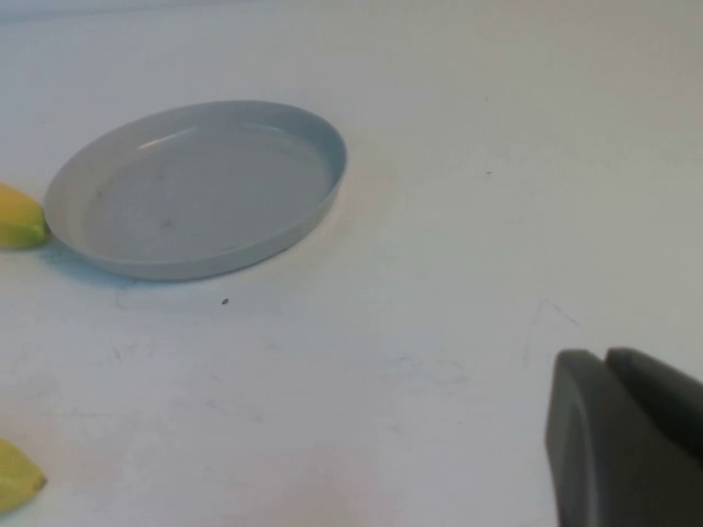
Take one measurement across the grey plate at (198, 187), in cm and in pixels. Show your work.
True size: about 18.5 cm
Edges: (49, 228), (346, 154)
Size in the image = sqrt((346 - 49)^2 + (228 - 154)^2) = 306 px
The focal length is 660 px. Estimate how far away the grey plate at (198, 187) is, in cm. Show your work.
Depth = focal length * true size / size in the image = 660 * 18.5 / 306 = 39.9 cm
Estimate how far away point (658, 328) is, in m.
0.31
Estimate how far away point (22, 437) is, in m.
0.30
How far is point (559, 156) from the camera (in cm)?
43.0
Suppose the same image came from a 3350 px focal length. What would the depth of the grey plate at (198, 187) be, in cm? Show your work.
Depth = focal length * true size / size in the image = 3350 * 18.5 / 306 = 202.5 cm
